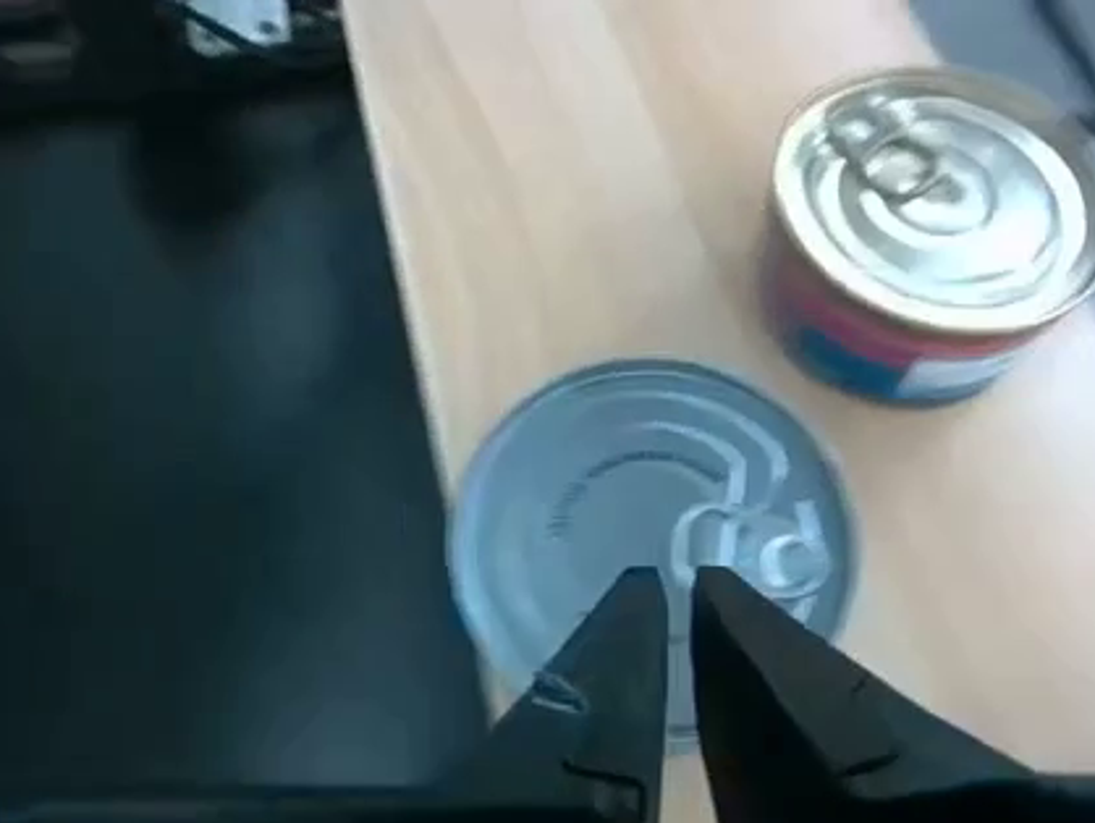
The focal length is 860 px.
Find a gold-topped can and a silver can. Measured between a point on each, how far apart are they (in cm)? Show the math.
Gold-topped can: at (944, 239), depth: about 20.8 cm
Silver can: at (648, 470), depth: about 18.8 cm
Difference across the image: about 9.2 cm
Depth difference = 20.8 - 18.8 = 2.0 cm
Total distance = sqrt(difference across the image^2 + depth difference^2) = sqrt(9.2^2 + 2.0^2) = 9.4 cm
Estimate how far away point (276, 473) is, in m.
0.380
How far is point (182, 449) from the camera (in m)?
0.384
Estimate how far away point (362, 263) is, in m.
0.433
